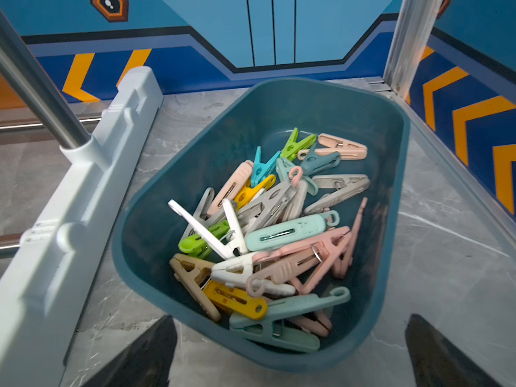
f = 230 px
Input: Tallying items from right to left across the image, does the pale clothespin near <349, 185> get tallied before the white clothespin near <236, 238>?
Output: Yes
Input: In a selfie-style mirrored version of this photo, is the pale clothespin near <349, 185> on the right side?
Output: No
